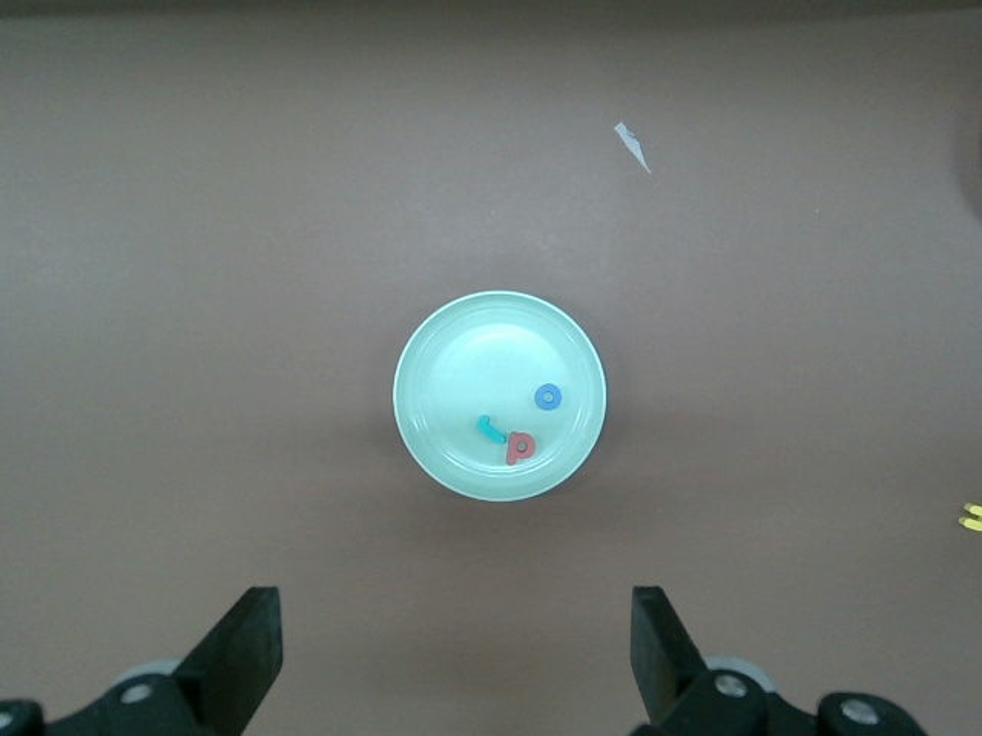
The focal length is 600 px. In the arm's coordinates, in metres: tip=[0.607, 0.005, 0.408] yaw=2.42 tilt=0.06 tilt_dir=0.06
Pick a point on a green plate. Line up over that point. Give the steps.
Green plate: at (499, 390)
Where the gripper would land: (504, 382)
Error right in the image ~ -0.005 m
Error up in the image ~ -0.007 m
Image right, in the arm's axes = (cos(yaw), sin(yaw)) = (cos(2.42), sin(2.42)) = (-0.751, 0.661)
Image up, in the arm's axes = (-sin(yaw), cos(yaw)) = (-0.661, -0.751)
Move = error right * image right + error up * image up = -0.005 * (-0.751, 0.661) + (-0.007) * (-0.661, -0.751) = (0.008, 0.002) m
New position = tip + move = (0.607, 0.005) + (0.008, 0.002) = (0.615, 0.007) m
Distance to move = sqrt(0.008**2 + 0.002**2) = 0.008 m
Lined up before the move (within 0.02 m)? 0.008 < 0.02, so yes
